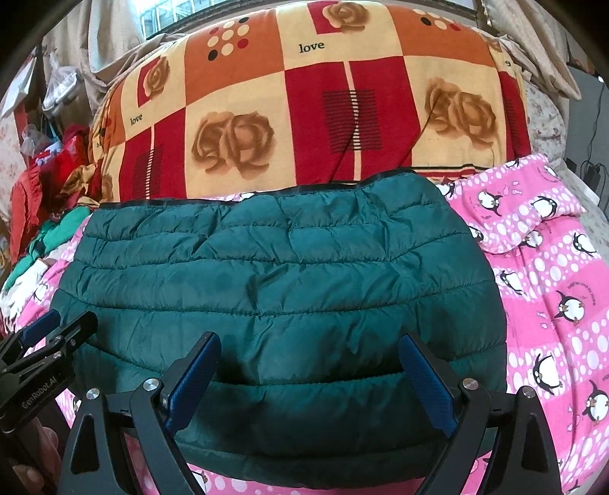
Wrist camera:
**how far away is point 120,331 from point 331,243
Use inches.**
6.9

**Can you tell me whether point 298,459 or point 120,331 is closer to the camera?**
point 298,459

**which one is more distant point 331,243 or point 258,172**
point 258,172

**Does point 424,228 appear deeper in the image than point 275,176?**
nope

